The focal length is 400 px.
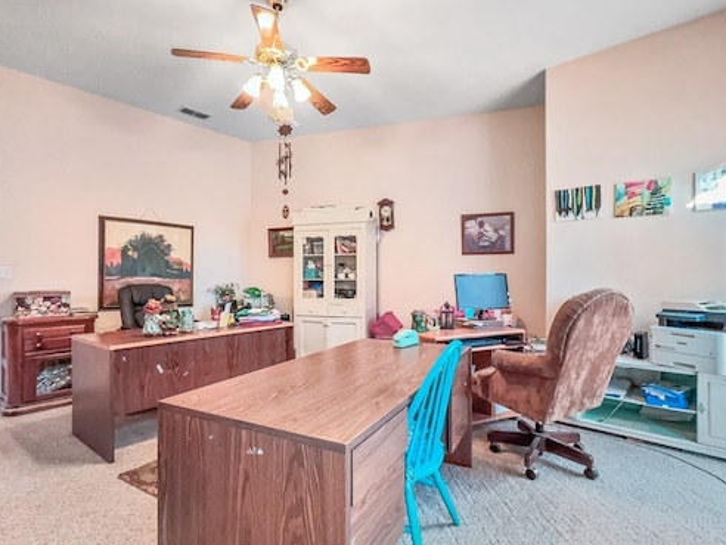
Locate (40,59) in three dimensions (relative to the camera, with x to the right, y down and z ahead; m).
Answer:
(-2.67, -1.77, 3.34)

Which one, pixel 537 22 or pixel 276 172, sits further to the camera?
pixel 276 172

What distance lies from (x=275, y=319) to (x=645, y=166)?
10.6 ft

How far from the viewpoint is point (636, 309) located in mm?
2967

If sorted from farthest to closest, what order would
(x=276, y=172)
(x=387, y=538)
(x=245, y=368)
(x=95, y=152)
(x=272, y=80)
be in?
(x=276, y=172) > (x=95, y=152) > (x=245, y=368) > (x=272, y=80) > (x=387, y=538)

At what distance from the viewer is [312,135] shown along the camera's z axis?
512 cm

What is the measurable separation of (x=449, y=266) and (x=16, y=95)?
4.36m

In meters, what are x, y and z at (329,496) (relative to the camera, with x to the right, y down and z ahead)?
(-0.08, 0.56, 1.01)

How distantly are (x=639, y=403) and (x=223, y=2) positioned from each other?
13.1 feet

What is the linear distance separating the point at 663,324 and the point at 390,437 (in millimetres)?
2385

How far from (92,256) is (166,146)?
1476 millimetres

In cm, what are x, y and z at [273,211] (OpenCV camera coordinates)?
(-121, -82, 544)

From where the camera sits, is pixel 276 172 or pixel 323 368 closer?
pixel 323 368

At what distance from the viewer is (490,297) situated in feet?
12.0

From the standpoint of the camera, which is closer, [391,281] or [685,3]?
[685,3]

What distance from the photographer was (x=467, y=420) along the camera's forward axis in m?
2.10

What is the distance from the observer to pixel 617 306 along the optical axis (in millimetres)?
2201

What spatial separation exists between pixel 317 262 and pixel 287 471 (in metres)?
3.70

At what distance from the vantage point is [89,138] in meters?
4.01

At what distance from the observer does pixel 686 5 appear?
2562mm

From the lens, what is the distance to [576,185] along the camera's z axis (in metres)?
3.22

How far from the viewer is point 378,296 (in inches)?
187

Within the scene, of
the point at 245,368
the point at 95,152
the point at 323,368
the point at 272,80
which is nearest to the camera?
the point at 323,368
